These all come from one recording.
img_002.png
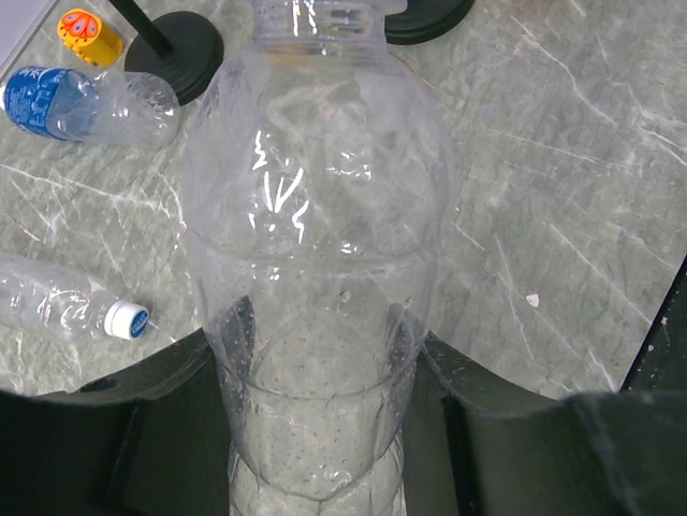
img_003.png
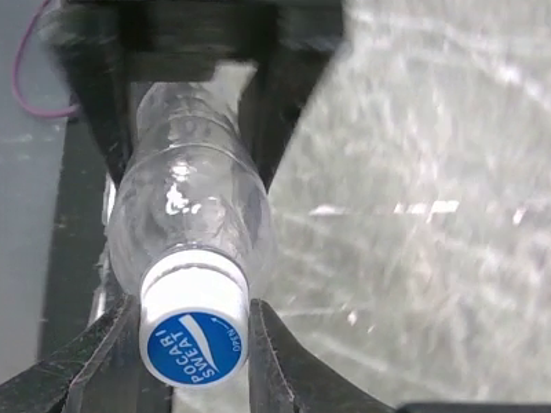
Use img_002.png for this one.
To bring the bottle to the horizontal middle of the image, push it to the right.
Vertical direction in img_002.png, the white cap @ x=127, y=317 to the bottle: up.
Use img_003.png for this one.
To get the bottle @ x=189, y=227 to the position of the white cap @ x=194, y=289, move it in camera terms 0.00 metres right, 0.02 metres down and 0.03 metres back.
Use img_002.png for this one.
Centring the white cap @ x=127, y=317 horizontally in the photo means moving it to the right.
